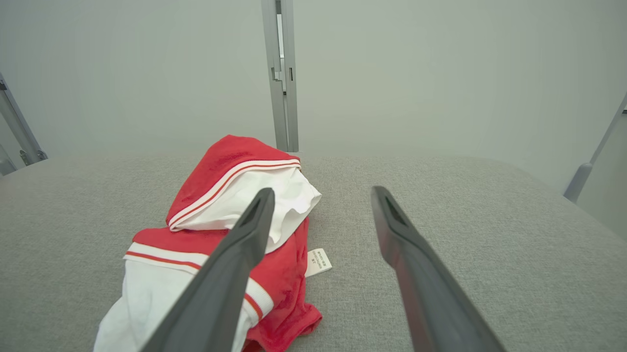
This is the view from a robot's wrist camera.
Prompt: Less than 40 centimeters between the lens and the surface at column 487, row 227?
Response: yes

